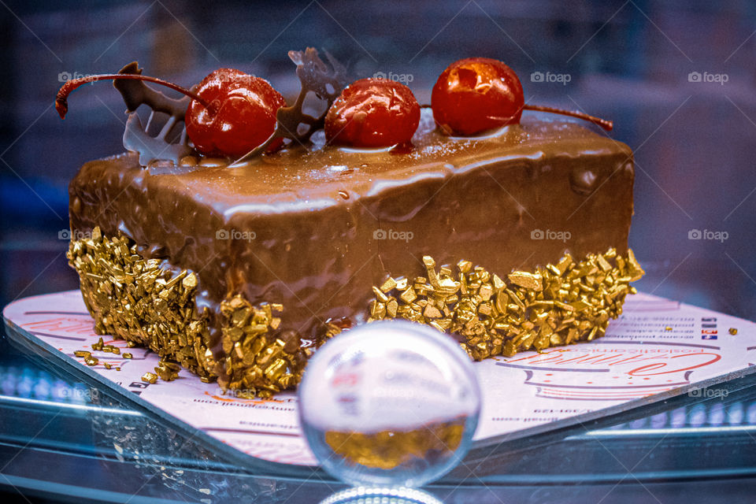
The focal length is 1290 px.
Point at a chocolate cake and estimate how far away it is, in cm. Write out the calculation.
Pixel: (357, 247)
Edge pixels: (77, 267), (628, 224)
Size in the image = √((628 − 77)² + (267 − 224)²) = 553 px
Physical size ≈ 14.0 cm
Distance = focal length × physical size ÷ size in the image = 1290 × 14.0 ÷ 553 = 32.7 cm
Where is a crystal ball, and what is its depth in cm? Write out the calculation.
Pixel: (390, 404)
Edge pixels: (300, 413), (479, 394)
Size in the image = √((479 − 300)² + (413 − 394)²) = 180 px
Physical size ≈ 3.4 cm
Distance = focal length × physical size ÷ size in the image = 1290 × 3.4 ÷ 180 = 24.4 cm
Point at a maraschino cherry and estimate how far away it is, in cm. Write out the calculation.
Pixel: (214, 109)
Edge pixels: (61, 87), (274, 119)
Size in the image = √((274 − 61)² + (119 − 87)²) = 215 px
Physical size ≈ 5.5 cm
Distance = focal length × physical size ÷ size in the image = 1290 × 5.5 ÷ 215 = 33.0 cm
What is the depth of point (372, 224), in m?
0.313
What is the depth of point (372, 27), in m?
0.432
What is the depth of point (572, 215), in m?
0.351
